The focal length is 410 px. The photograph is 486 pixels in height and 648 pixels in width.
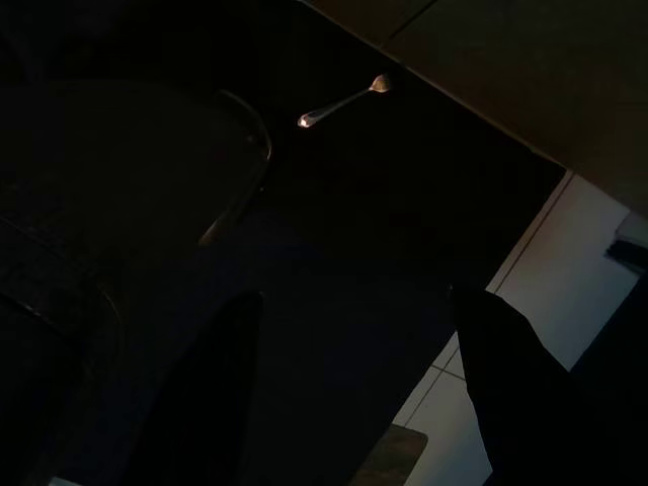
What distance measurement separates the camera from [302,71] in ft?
1.916

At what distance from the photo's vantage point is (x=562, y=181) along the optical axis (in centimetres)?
71.0

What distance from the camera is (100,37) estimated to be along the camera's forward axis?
55.5 cm

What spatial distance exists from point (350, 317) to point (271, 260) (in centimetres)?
17.2

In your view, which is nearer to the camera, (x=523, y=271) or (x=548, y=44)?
(x=548, y=44)

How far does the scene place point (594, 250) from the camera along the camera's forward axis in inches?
29.75

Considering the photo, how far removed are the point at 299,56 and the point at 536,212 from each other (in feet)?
1.542

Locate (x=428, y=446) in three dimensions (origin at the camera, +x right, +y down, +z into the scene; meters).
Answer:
(0.225, 0.453, 0.881)

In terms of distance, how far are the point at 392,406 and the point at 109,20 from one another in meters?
0.783

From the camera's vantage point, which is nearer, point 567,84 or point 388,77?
point 567,84

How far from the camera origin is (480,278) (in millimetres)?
723

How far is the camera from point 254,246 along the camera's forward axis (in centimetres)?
66.3

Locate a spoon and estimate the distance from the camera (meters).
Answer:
[344, 100], 0.585 meters

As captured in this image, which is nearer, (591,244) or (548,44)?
(548,44)

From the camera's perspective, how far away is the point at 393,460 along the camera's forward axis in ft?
2.860

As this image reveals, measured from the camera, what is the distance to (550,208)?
71.9 cm

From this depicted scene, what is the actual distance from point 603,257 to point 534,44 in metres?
0.611

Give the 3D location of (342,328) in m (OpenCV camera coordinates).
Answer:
(0.032, 0.161, 0.718)
